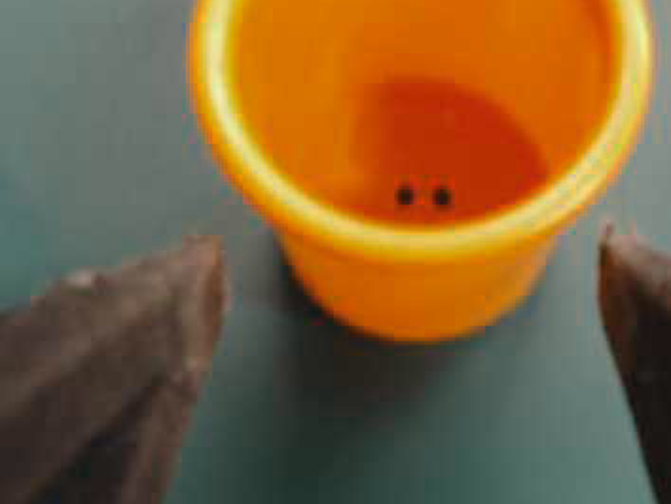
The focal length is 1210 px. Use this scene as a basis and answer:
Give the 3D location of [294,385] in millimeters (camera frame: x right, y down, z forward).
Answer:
(-6, 20, 179)

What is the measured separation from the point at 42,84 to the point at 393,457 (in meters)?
0.085

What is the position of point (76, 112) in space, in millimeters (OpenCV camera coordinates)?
(-42, -23, 199)

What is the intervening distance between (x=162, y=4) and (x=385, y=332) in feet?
0.241

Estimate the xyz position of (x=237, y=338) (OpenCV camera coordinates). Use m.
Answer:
(-0.015, 0.013, 0.182)

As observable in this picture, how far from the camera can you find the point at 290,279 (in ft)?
0.611

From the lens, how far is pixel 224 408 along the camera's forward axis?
17.8 centimetres

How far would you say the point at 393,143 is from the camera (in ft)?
0.606

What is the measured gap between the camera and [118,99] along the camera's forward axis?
0.200m

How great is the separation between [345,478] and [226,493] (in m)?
0.017

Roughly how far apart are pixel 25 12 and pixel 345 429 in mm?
92

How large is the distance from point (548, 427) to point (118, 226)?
73mm

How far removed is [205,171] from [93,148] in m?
0.019

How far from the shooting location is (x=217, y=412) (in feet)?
0.583

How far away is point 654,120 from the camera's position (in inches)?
7.75

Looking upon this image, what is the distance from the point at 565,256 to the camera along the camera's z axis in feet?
0.612

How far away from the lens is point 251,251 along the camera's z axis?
0.619 ft

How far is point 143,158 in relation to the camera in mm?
196
